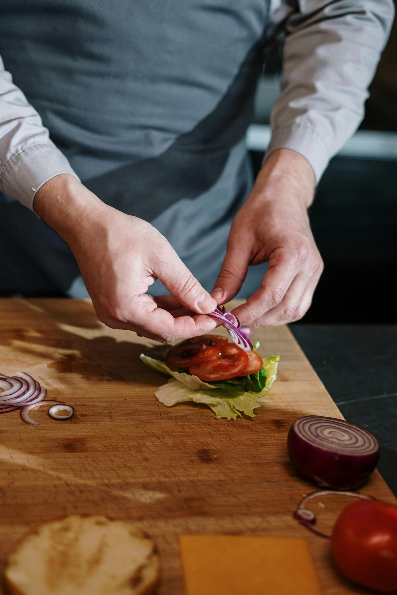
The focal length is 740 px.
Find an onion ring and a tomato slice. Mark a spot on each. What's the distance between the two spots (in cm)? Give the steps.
Onion ring: at (310, 515), depth ≈ 54.8 cm
Tomato slice: at (195, 350), depth ≈ 69.6 cm
Gap in the image plane ≈ 14.0 cm
Depth gap = 69.6 - 54.8 = 14.8 cm
Straight-line distance = √(gap in the image plane² + depth gap²) = √(14.0² + 14.8²) = 20.4 cm
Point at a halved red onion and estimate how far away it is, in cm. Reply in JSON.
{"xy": [332, 452], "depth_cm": 56.2}
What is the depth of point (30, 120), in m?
0.68
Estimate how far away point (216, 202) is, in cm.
86.5
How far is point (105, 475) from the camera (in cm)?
57.0
